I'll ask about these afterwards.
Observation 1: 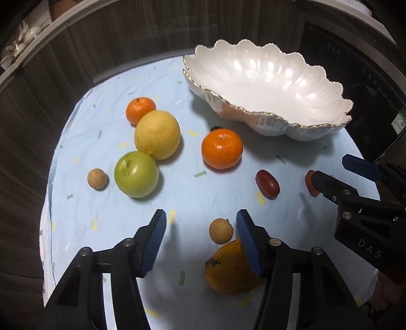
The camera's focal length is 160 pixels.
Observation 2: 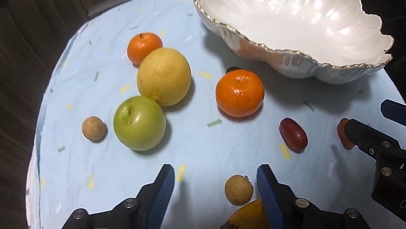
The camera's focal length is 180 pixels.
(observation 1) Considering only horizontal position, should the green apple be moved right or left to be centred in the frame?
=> right
